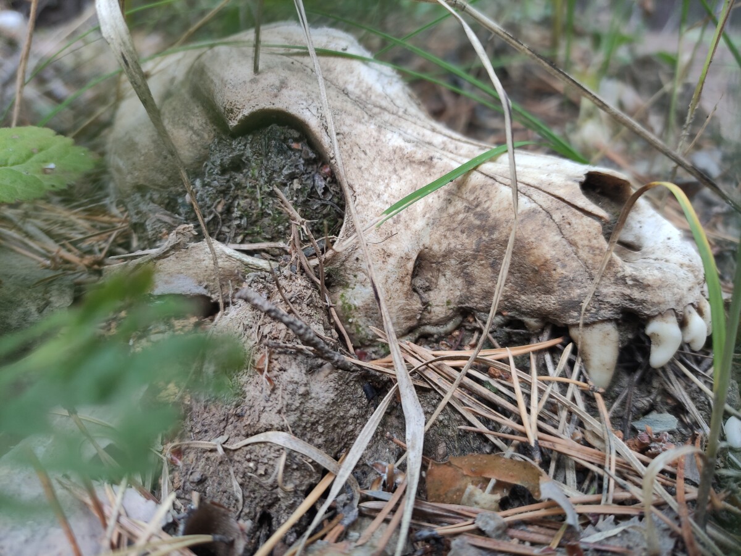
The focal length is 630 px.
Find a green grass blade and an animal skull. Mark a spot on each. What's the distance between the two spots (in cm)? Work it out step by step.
Green grass blade: pixel (481, 86), depth ~ 21.3 cm
Animal skull: pixel (438, 223), depth ~ 18.2 cm
Difference across the image ~ 5.3 cm
Depth difference = 21.3 - 18.2 = 3.1 cm
Total distance = sqrt(difference across the image**2 + depth difference**2) = sqrt(5.3**2 + 3.1**2) = 6.1 cm
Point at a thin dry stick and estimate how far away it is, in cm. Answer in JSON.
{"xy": [297, 329], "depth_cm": 14.6}
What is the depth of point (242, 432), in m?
0.152
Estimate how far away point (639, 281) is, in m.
0.161
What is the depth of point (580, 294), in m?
0.165
